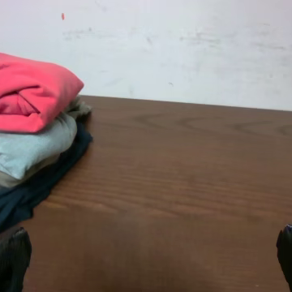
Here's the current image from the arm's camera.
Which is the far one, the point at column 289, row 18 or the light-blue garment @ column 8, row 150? the point at column 289, row 18
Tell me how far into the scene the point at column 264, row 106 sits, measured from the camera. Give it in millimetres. about 598 mm
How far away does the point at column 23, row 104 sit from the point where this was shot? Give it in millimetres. about 273 mm
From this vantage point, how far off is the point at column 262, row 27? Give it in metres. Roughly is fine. about 0.51 m
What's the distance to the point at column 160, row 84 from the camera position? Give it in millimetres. about 587 mm
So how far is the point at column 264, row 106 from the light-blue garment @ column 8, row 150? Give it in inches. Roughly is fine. about 21 in
